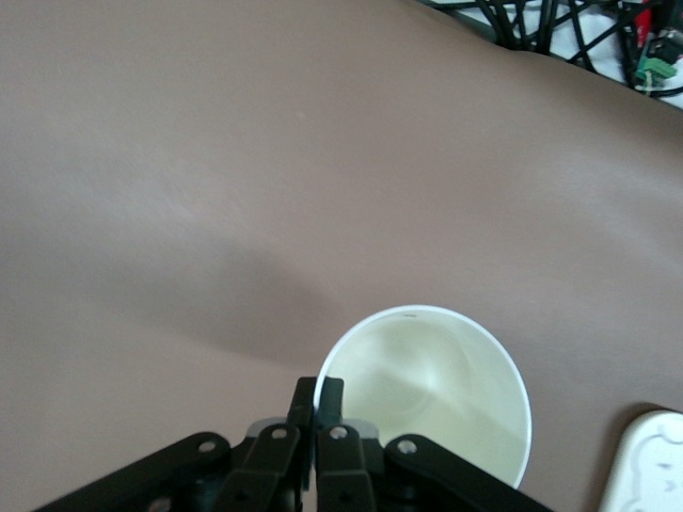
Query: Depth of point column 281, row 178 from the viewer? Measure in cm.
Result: 30.4 centimetres
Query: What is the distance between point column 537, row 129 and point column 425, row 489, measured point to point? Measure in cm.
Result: 29.7 centimetres
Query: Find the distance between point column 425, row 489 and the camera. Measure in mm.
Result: 99 millimetres
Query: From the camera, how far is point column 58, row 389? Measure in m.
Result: 0.294 metres
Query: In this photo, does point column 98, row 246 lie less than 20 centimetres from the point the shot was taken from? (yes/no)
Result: No
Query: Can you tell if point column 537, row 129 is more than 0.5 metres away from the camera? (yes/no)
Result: No
